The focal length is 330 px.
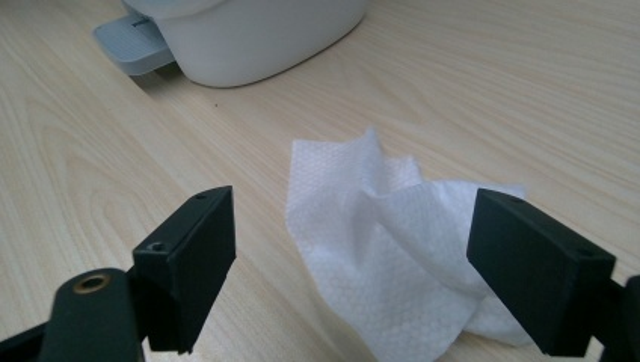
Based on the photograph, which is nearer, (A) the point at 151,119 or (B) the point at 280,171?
(B) the point at 280,171

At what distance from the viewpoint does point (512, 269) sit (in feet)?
0.26

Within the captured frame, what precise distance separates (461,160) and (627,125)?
0.340 feet

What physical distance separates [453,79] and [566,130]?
2.95 inches

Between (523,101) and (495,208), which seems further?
(523,101)

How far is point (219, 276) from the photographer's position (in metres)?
0.09

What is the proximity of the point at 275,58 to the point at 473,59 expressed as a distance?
14.3 cm

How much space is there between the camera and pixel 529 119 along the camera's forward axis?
199 mm

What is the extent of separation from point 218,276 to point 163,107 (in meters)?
0.18

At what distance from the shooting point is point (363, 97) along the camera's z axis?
0.22 m

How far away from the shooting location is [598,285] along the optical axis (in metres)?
0.06

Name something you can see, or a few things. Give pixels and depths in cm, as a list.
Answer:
- pedal [132,46]: 22.2 cm
- tissue [378,233]: 14.1 cm

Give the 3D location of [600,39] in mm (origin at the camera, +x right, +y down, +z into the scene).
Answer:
(208, -105, 242)

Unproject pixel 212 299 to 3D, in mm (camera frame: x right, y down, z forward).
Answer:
(-27, 30, 84)

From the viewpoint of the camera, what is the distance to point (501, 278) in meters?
0.08

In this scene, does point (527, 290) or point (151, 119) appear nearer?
point (527, 290)

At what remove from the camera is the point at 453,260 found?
0.426ft

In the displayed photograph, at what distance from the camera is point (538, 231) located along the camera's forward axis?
0.07 meters
